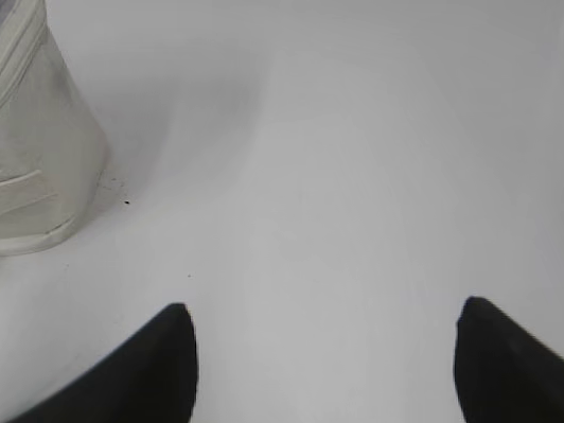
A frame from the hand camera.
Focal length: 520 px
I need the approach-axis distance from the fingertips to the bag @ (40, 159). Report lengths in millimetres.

About 232 millimetres.

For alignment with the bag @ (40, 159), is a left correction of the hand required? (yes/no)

Yes.

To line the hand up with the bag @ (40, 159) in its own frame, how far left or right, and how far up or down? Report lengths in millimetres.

Left by 180 millimetres, then down by 22 millimetres.

